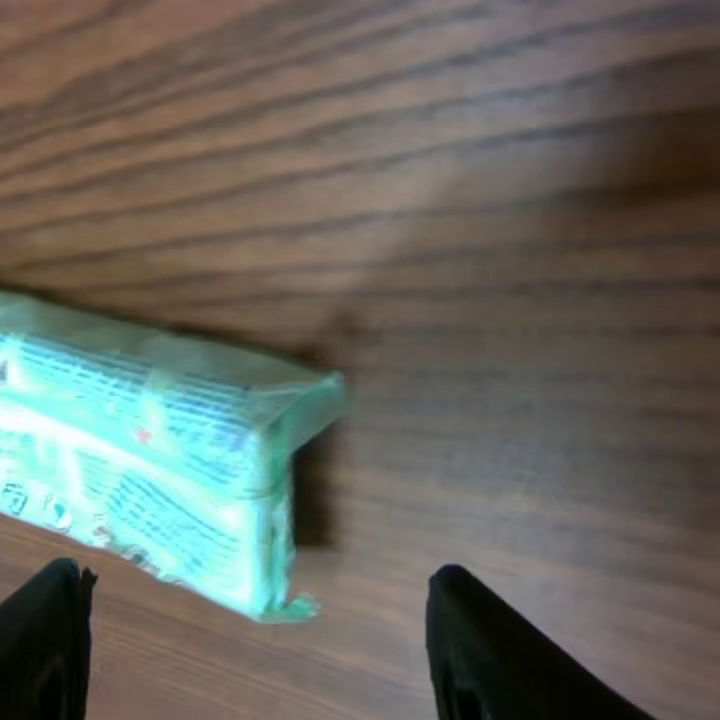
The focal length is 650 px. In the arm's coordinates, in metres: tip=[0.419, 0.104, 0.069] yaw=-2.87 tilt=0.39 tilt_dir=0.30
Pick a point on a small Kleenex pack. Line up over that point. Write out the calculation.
Small Kleenex pack: pixel (145, 423)
Where the gripper would land: (391, 384)
Gap right in the picture ≈ -0.053 m
Gap up in the picture ≈ -0.008 m
Picture right, in the arm's axes = (cos(yaw), sin(yaw)) = (cos(-2.87), sin(-2.87)) = (-0.963, -0.268)
Picture up, in the arm's axes = (-sin(yaw), cos(yaw)) = (0.268, -0.963)
Move = gap right * picture right + gap up * picture up = -0.053 * (-0.963, -0.268) + (-0.008) * (0.268, -0.963) = (0.049, 0.022) m
New position = tip + move = (0.419, 0.104) + (0.049, 0.022) = (0.468, 0.126) m
Length of the move = sqrt(0.049^2 + 0.022^2) = 0.054 m
Lined up before the move (within 0.02 m)? 0.054 >= 0.02, so no
